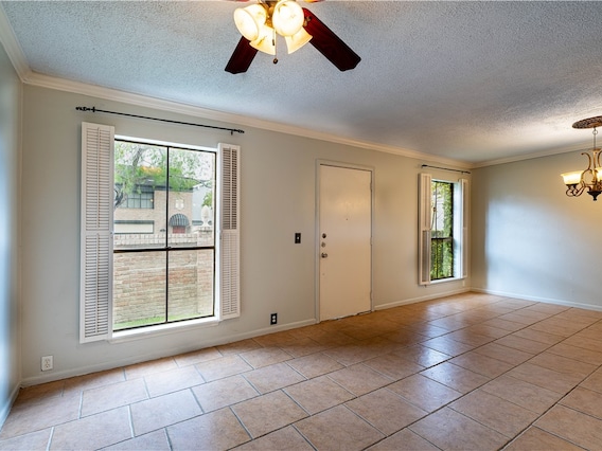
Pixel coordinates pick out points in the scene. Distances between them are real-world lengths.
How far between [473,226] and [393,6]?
5.36m

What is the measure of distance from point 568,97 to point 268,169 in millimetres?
3066

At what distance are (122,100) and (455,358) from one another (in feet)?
13.2

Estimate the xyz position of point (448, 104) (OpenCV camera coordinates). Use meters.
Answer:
(1.47, -1.21, 3.07)

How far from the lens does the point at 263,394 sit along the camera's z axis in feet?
7.89

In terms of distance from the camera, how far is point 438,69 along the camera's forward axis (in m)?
2.39

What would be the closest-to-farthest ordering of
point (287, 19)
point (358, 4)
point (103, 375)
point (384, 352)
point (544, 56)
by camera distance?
1. point (287, 19)
2. point (358, 4)
3. point (544, 56)
4. point (103, 375)
5. point (384, 352)

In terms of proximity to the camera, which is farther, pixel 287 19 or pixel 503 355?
pixel 503 355

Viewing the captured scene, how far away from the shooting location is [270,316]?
3.72 meters

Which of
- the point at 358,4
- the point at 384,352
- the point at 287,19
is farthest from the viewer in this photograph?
the point at 384,352

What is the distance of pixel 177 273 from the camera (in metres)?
3.26

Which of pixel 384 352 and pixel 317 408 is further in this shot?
pixel 384 352

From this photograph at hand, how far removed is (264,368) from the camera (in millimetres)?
2827

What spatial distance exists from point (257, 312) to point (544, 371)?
285 centimetres

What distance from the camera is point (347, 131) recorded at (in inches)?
159

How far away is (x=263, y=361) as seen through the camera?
298cm

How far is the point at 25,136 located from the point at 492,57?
11.9ft

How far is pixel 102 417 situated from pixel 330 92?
10.1 feet

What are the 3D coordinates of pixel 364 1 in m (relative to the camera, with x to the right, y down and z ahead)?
(0.34, -1.22, 1.68)

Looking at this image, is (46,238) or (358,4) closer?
(358,4)

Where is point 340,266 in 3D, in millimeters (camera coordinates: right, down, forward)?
(558, 572, 4344)

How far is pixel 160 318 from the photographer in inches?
124

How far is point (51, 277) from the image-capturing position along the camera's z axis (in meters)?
2.59
